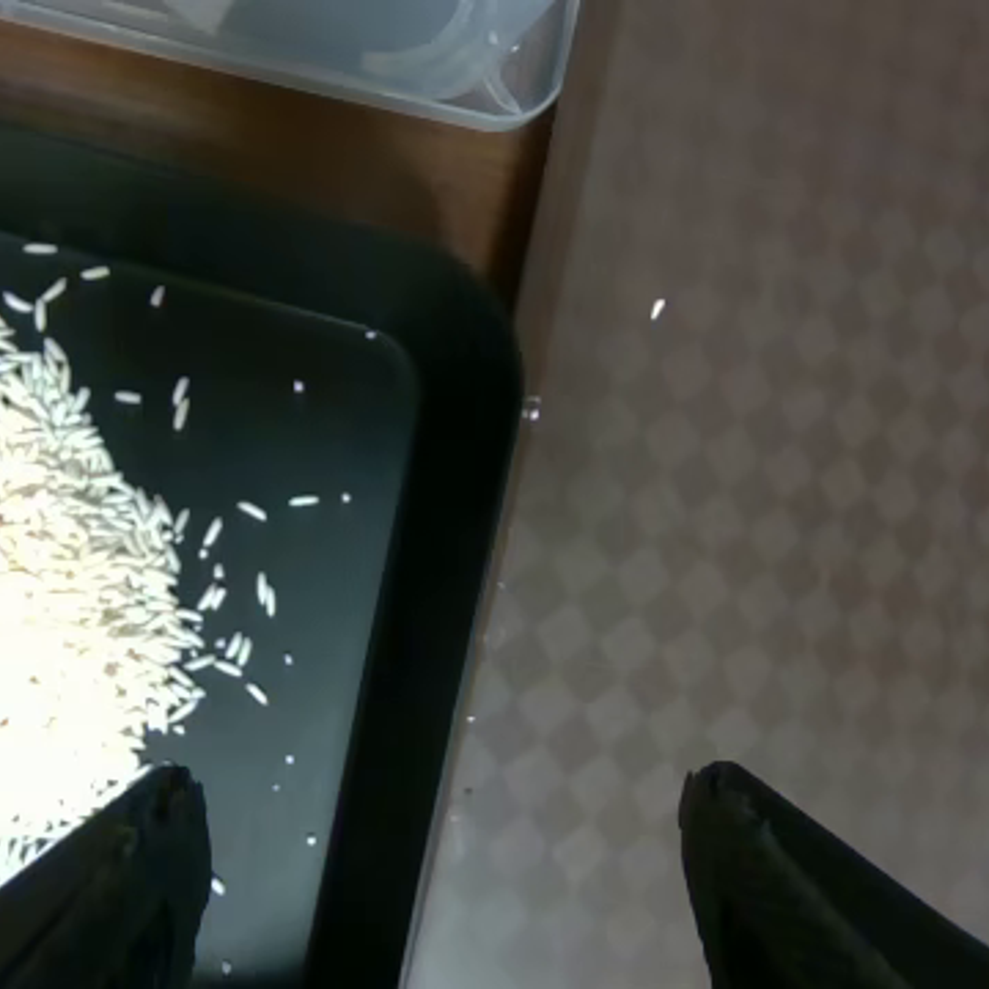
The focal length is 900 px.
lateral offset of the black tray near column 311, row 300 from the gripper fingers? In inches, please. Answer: 1.1 inches left or so.
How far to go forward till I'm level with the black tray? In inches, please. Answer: About 4.9 inches along the axis.
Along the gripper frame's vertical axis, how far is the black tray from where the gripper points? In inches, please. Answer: Just 0.9 inches up.
